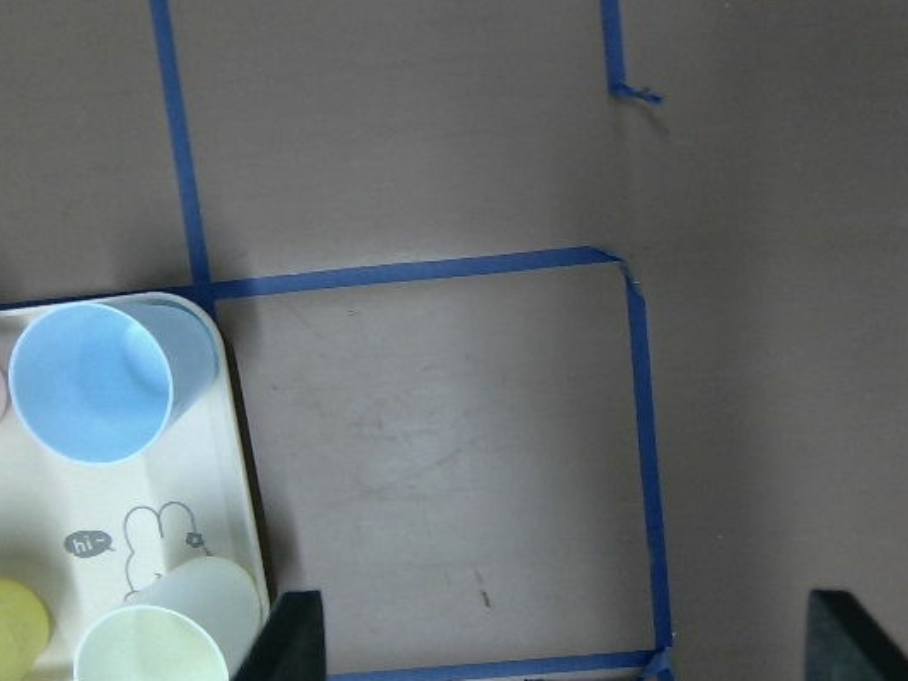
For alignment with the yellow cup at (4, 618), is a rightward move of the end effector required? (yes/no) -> no
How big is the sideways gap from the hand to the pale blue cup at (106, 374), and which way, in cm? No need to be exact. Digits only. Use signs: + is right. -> -23
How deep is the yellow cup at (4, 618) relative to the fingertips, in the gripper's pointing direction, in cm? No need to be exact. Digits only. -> 26
